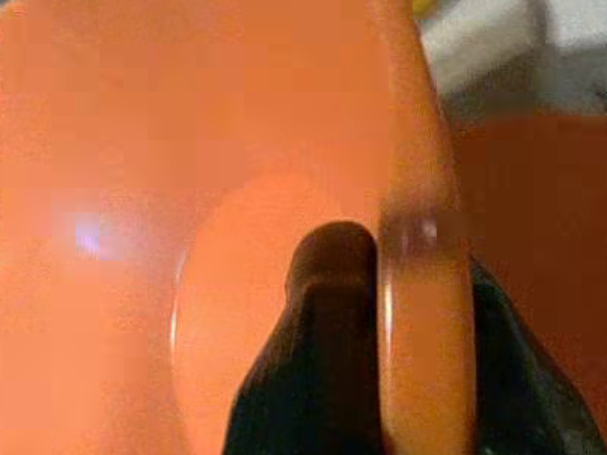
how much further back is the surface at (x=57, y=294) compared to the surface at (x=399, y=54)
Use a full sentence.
The camera's distance to the surface at (x=57, y=294) is greater than its distance to the surface at (x=399, y=54) by 14.0 cm.
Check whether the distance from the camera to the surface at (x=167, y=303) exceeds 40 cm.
No
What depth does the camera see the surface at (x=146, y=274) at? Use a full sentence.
The surface at (x=146, y=274) lies at roughly 20.7 cm from the camera.
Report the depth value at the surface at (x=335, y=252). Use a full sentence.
The camera is separated from the surface at (x=335, y=252) by 8.3 cm.
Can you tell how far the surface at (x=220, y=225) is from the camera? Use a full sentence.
The estimated depth of the surface at (x=220, y=225) from the camera is 18.9 cm.
